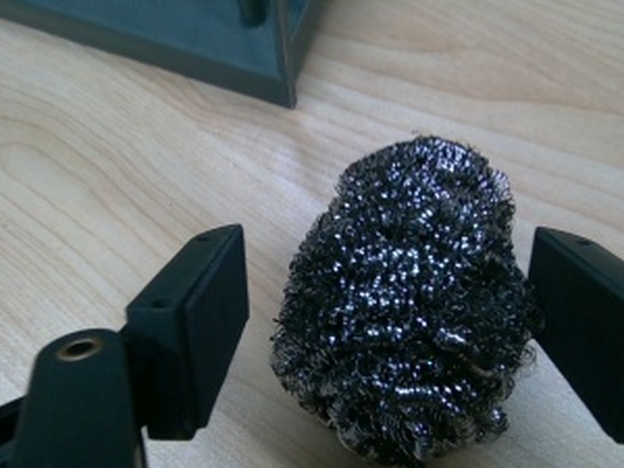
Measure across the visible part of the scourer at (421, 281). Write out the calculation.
Actual size ≈ 6.0 cm
Edge pixels: (359, 453), (470, 150)
Size in the image = √((470 − 359)² + (453 − 150)²) = 323 px
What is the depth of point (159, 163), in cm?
14.7
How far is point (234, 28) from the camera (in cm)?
14.7
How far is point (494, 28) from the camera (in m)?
0.169
